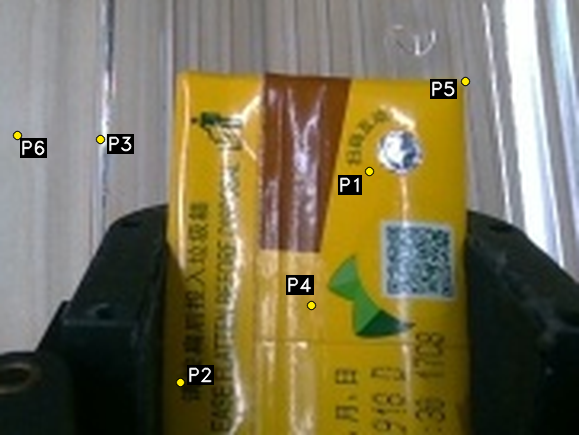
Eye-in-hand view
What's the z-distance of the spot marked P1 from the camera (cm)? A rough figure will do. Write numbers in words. eight centimetres
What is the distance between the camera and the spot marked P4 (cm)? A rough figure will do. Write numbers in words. eight centimetres
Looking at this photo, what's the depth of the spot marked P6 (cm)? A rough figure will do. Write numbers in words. twenty-one centimetres
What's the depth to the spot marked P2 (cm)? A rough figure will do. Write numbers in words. seven centimetres
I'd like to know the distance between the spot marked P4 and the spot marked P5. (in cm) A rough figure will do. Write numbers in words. sixteen centimetres
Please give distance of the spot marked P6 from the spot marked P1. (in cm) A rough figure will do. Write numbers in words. sixteen centimetres
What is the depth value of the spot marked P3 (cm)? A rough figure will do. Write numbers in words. twenty-one centimetres
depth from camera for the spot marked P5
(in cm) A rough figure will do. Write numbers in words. twenty-two centimetres
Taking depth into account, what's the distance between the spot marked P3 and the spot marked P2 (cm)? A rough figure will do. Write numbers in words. fifteen centimetres
